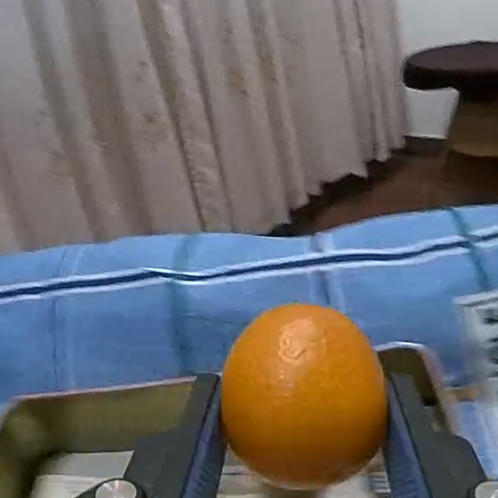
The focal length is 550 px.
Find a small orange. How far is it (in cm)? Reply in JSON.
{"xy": [304, 384], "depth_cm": 10.2}
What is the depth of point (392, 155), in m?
2.43
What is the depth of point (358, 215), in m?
1.99
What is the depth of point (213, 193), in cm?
153.2
